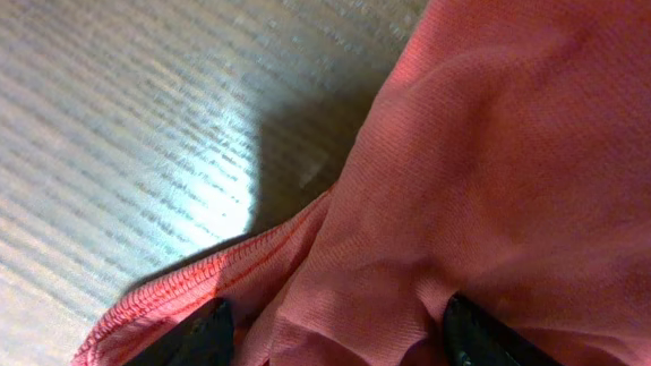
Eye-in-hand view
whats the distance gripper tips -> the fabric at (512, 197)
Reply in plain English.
5.3 cm away.
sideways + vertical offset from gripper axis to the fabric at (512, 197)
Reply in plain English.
It's 4.2 cm right and 3.2 cm up.
